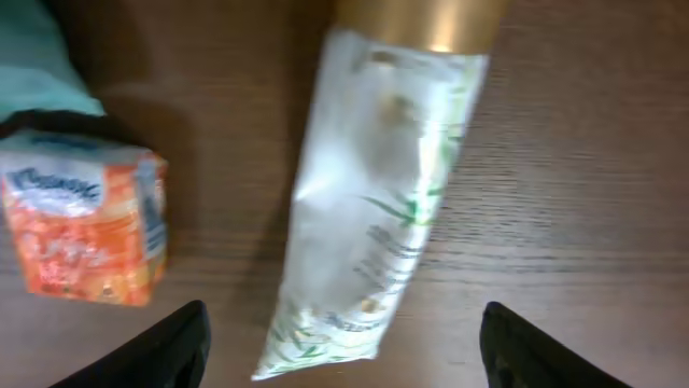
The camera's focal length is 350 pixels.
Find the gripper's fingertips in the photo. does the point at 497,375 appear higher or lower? lower
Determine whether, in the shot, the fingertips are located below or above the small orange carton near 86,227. below
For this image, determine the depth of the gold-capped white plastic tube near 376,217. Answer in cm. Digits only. 13.1
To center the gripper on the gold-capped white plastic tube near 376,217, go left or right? right
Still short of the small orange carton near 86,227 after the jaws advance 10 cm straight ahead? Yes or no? no
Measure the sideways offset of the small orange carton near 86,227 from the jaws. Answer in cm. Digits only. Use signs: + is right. -10.6
